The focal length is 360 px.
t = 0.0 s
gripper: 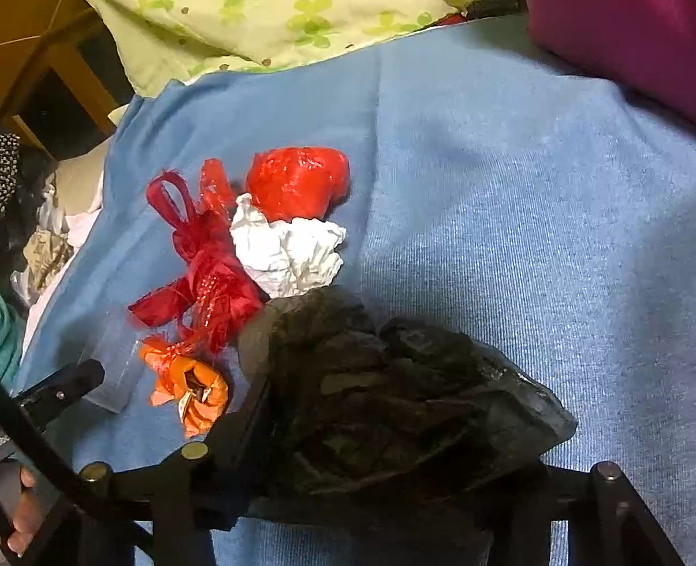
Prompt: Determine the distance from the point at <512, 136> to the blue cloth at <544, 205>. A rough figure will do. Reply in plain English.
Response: Straight-line distance, the point at <512, 136> to the blue cloth at <544, 205>: 6 centimeters.

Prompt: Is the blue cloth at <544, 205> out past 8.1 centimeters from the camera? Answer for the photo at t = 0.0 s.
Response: Yes.

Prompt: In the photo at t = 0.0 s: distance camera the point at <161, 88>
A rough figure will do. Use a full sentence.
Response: Looking through the camera, the point at <161, 88> is about 78 centimeters away.

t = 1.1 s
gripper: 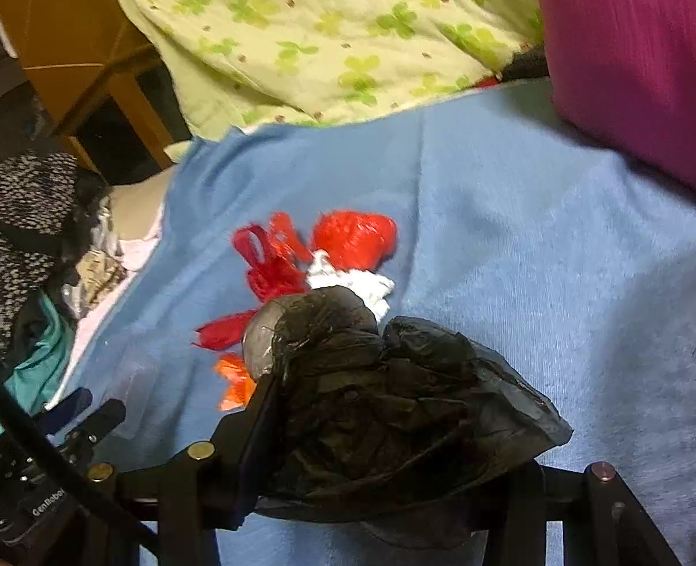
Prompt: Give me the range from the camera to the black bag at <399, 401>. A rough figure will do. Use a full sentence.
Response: The black bag at <399, 401> is at a depth of 9 centimeters.

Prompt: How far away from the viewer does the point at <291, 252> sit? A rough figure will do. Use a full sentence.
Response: The image puts the point at <291, 252> at a depth of 30 centimeters.

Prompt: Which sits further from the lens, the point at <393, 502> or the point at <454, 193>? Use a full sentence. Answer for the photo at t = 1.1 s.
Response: Of the point at <454, 193> and the point at <393, 502>, the one farther from the camera is the point at <454, 193>.

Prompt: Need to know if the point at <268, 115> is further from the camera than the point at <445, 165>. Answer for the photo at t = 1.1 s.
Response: Yes.

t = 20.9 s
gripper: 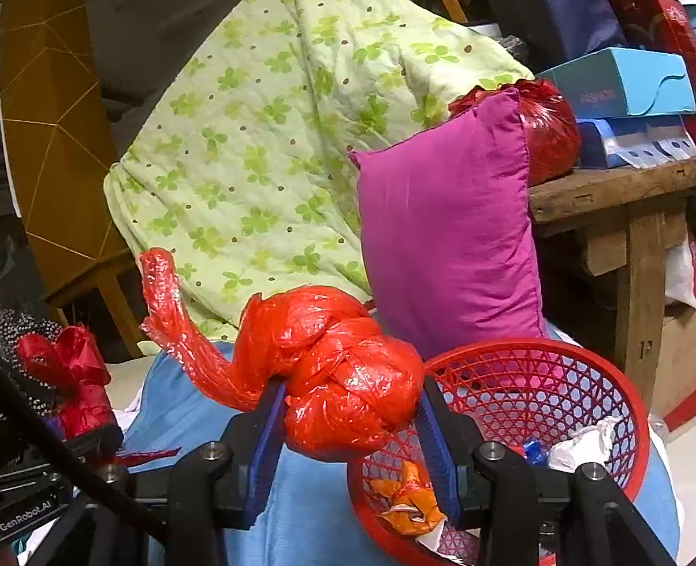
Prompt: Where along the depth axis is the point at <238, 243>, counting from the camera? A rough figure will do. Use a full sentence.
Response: Measured from the camera, the point at <238, 243> is 117 centimeters away.

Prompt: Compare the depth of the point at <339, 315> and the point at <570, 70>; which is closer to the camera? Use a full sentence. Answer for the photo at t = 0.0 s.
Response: Between the point at <339, 315> and the point at <570, 70>, the one closer to the camera is the point at <339, 315>.

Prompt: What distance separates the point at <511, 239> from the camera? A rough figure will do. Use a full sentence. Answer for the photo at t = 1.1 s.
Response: The estimated depth of the point at <511, 239> from the camera is 24 centimeters.

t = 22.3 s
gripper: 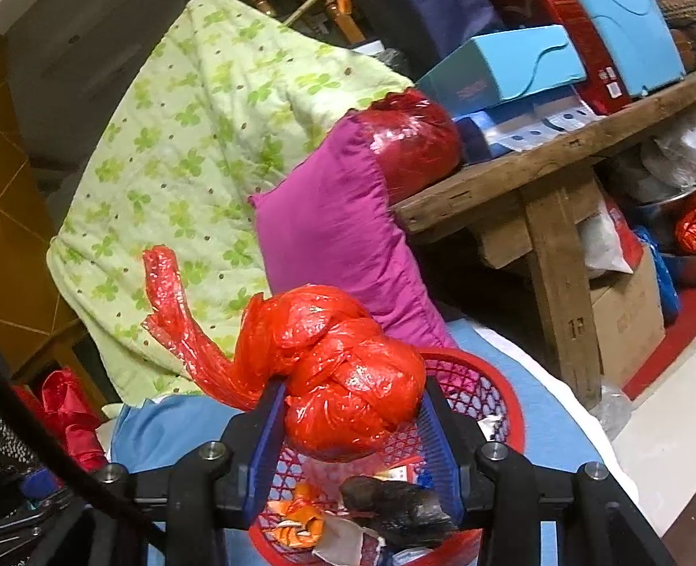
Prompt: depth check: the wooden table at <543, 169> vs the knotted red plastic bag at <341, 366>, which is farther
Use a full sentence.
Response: Of the wooden table at <543, 169> and the knotted red plastic bag at <341, 366>, the more remote from the camera is the wooden table.

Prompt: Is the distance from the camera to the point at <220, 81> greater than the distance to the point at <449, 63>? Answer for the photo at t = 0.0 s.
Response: Yes.

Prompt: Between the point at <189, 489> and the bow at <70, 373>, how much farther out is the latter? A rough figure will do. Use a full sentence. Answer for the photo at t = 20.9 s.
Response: Relative to the camera, the bow at <70, 373> is deeper than the point at <189, 489> by 11 centimeters.

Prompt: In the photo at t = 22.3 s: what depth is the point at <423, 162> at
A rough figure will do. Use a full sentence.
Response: The z-distance from the camera to the point at <423, 162> is 47 centimeters.

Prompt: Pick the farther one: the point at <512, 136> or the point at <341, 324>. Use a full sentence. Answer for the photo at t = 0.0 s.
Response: Out of the point at <512, 136> and the point at <341, 324>, the one further from the camera is the point at <512, 136>.

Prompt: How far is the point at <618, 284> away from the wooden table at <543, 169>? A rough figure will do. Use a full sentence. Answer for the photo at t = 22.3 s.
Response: The point at <618, 284> and the wooden table at <543, 169> sit about 40 centimeters from each other.

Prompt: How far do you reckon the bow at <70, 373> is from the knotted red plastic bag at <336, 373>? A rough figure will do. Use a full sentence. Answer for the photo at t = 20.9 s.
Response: Going straight from the bow at <70, 373> to the knotted red plastic bag at <336, 373> covers 19 centimeters.

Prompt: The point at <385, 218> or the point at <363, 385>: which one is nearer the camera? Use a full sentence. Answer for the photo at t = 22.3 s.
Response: Between the point at <385, 218> and the point at <363, 385>, the lens is nearest to the point at <363, 385>.

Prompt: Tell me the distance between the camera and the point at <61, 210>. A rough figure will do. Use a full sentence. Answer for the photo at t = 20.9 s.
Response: Measured from the camera, the point at <61, 210> is 100 centimeters away.

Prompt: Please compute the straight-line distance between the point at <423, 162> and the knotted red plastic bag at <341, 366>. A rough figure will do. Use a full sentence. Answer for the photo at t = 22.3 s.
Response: The estimated distance from the knotted red plastic bag at <341, 366> to the point at <423, 162> is 42 centimeters.

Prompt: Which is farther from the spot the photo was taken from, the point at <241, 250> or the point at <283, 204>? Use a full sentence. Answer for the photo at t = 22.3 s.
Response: Looking at the point at <241, 250> and the point at <283, 204>, the one further back is the point at <241, 250>.

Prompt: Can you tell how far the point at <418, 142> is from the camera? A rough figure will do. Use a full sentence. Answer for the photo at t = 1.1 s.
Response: The depth of the point at <418, 142> is 44 centimeters.

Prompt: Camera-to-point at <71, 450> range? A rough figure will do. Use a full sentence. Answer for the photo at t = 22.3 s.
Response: The distance between the lens and the point at <71, 450> is 15 centimeters.

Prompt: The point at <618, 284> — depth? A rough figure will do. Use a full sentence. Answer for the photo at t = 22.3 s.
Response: Measured from the camera, the point at <618, 284> is 62 centimeters away.

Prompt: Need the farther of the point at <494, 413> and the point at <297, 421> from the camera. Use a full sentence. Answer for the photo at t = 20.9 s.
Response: As for the point at <494, 413> and the point at <297, 421>, the farther away is the point at <494, 413>.

